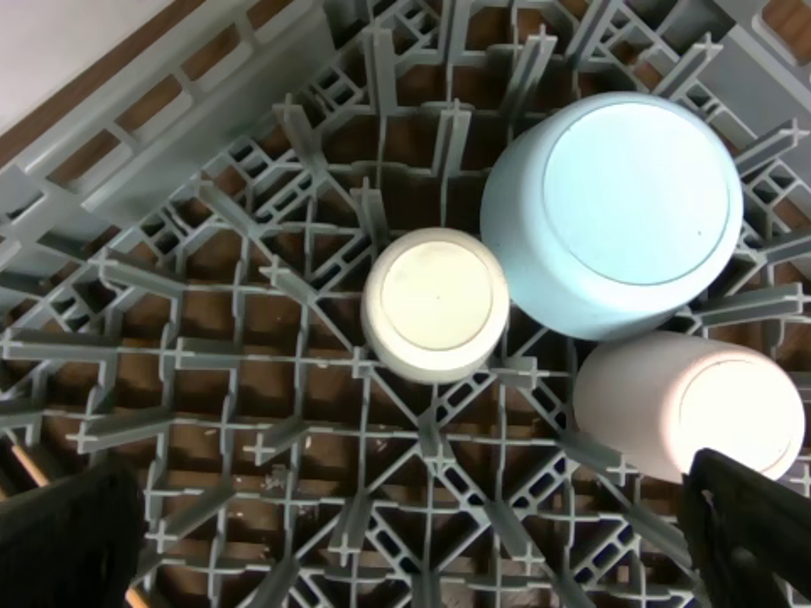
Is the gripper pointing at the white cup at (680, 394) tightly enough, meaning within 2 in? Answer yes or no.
No
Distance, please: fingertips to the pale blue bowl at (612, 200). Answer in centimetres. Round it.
18 cm.
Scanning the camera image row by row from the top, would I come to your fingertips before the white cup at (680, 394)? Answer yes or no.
No.
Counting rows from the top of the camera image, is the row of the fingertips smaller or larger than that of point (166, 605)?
The row number is smaller for the fingertips.
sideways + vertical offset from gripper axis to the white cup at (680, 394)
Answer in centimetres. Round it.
It's 11 cm to the right and 5 cm down.
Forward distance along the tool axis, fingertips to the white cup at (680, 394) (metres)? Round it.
Something like 0.11 m.
